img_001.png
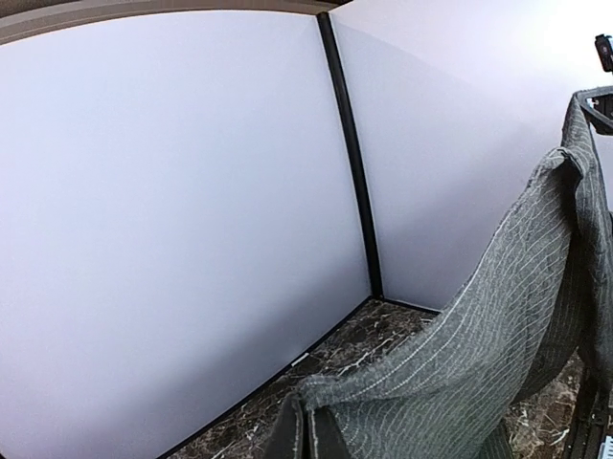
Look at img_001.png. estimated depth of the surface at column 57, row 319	19.1in
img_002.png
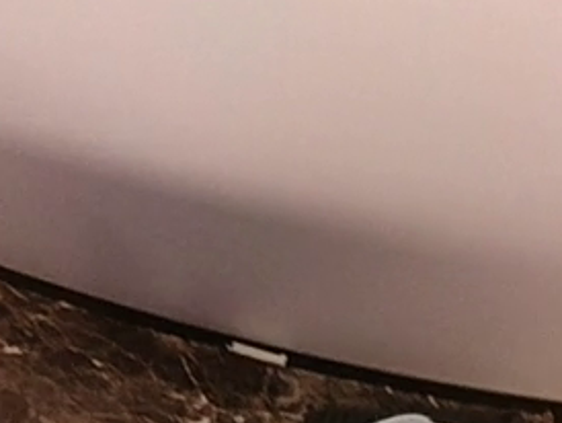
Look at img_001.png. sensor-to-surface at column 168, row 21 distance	22.6in
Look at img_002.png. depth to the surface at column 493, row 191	24.4in
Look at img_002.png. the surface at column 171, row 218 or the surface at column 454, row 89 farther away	the surface at column 171, row 218
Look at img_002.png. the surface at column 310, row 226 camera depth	27.2in
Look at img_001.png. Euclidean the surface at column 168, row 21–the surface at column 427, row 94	25.8in
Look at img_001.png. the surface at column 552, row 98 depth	21.1in
